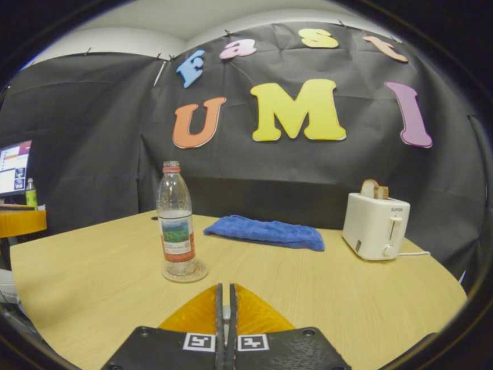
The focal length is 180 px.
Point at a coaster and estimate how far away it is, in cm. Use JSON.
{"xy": [198, 274], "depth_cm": 30.7}
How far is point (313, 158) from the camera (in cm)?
55.7
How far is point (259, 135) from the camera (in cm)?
64.7
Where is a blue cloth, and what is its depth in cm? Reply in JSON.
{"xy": [274, 233], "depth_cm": 51.4}
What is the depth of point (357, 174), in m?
0.481
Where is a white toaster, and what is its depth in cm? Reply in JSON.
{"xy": [376, 216], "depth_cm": 30.5}
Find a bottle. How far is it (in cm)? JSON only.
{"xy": [173, 195], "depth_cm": 26.4}
